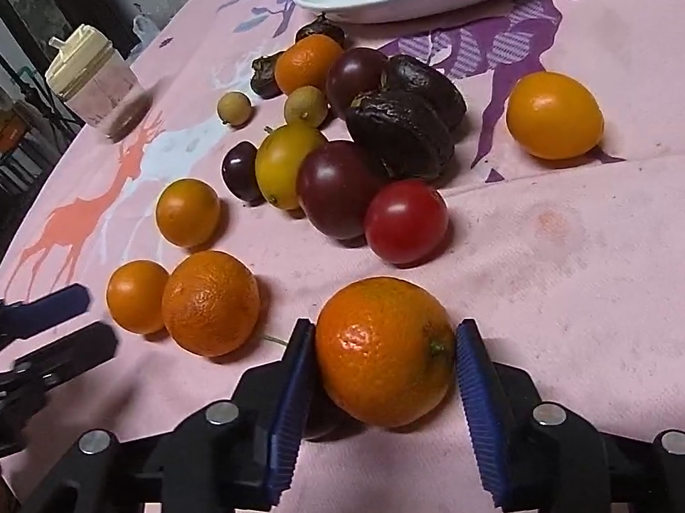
If the rule is 'grab the lidded jar unless it is closer to the camera than the rough-skinned mandarin @ 385,352', should the lidded jar be grabbed? yes
Suppose the lone yellow-orange fruit @ 556,114 got nudged directly away from the red tomato @ 407,221. Would it move to the right or left in the image? right
When the rough-skinned mandarin @ 385,352 is pulled away from the lone yellow-orange fruit @ 556,114, which side of the rough-skinned mandarin @ 385,352 goes last, left or right? right
Which statement about distance from the camera is false: the lone yellow-orange fruit @ 556,114 is nearer or the lidded jar is nearer? the lidded jar is nearer
Measured horizontally, which is nearer the left border of the photo: the rough-skinned mandarin @ 385,352 or the lidded jar? the lidded jar
